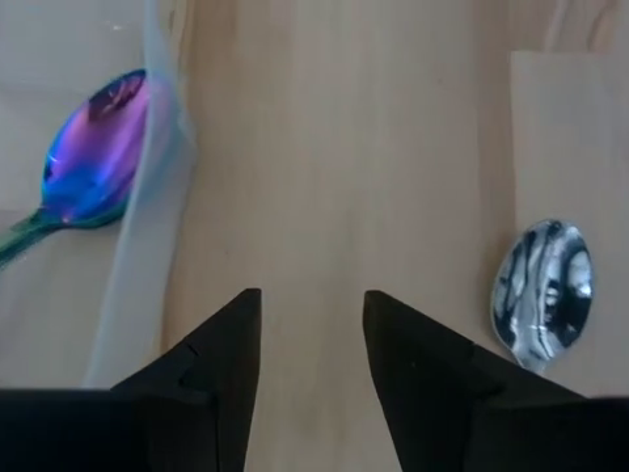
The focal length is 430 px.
Measured from the silver spoon near 541,302, is the teal-handled spoon near 92,159 up or down in the camera frame? Format: JSON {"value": "up"}
The teal-handled spoon near 92,159 doesn't move. Which way, right or left, does the silver spoon near 541,302 need to travel in the image to reach it? Format: JSON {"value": "left"}
